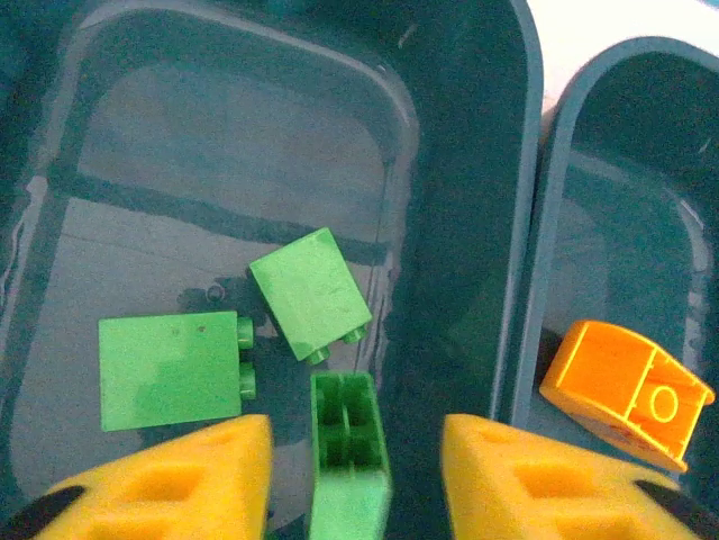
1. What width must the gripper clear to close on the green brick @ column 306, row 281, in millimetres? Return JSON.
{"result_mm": 30}
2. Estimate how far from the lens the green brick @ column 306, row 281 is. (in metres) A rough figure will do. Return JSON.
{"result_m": 0.15}
